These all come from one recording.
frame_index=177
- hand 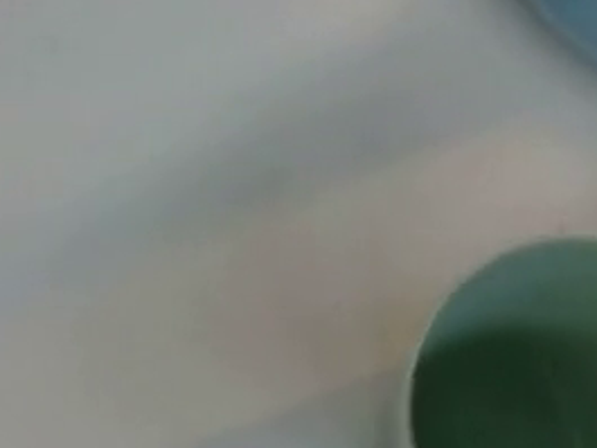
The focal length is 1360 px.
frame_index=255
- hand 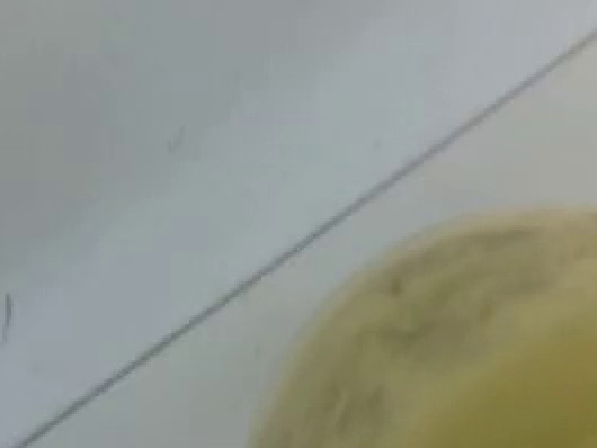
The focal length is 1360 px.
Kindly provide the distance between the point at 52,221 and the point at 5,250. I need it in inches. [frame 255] Around 0.8 inches
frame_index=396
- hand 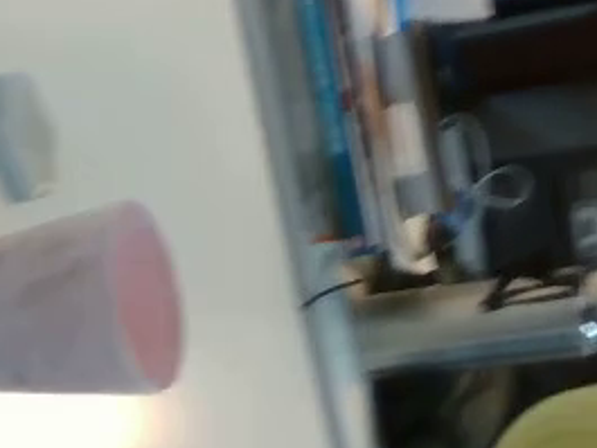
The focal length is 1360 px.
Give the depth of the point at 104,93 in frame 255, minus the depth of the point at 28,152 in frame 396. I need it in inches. 5.7 inches
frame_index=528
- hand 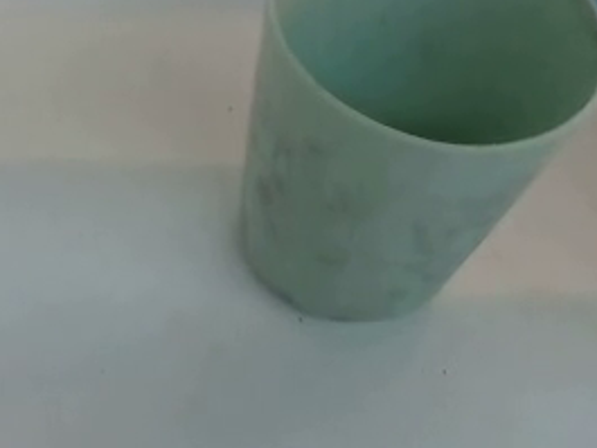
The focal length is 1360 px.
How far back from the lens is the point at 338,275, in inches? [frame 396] Around 52.4 inches
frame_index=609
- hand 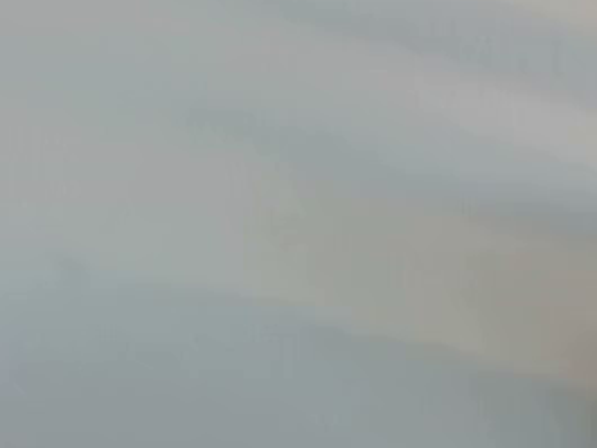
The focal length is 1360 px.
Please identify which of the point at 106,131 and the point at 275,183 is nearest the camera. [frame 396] The point at 106,131
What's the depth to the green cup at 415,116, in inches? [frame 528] Around 15.2 inches
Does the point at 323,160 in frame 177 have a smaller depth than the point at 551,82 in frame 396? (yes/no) Yes
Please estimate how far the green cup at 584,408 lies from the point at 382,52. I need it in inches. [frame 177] Around 4.9 inches
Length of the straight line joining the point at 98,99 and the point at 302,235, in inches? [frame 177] Around 3.0 inches
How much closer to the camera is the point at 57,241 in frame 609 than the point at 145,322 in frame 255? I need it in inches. 4.1 inches
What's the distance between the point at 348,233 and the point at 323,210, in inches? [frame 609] Around 0.5 inches
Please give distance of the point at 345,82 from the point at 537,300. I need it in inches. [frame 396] Around 11.3 inches
